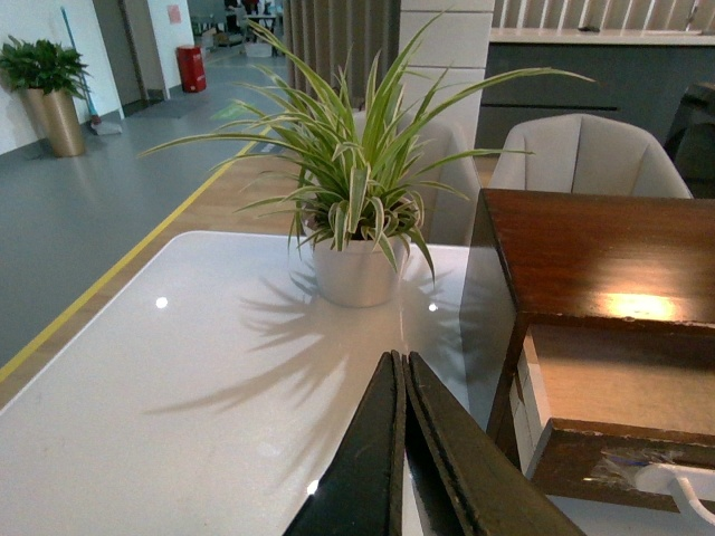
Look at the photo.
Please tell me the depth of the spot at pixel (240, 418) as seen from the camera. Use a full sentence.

The spot at pixel (240, 418) lies at roughly 20.5 in from the camera.

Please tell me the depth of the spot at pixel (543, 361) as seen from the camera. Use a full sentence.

The spot at pixel (543, 361) lies at roughly 16.3 in from the camera.

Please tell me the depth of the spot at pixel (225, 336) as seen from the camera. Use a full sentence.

The spot at pixel (225, 336) lies at roughly 25.3 in from the camera.

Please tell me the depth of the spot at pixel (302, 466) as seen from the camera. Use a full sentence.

The spot at pixel (302, 466) lies at roughly 18.4 in from the camera.

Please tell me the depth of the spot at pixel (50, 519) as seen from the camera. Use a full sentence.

The spot at pixel (50, 519) lies at roughly 16.5 in from the camera.

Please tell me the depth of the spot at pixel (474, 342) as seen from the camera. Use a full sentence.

The spot at pixel (474, 342) lies at roughly 20.7 in from the camera.

